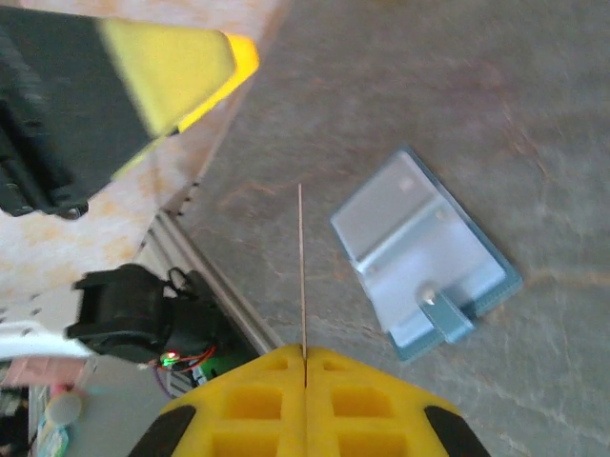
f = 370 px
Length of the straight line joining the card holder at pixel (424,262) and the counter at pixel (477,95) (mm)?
approx. 147 millimetres
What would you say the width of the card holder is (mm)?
approx. 101 millimetres
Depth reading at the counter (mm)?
approx. 306 millimetres
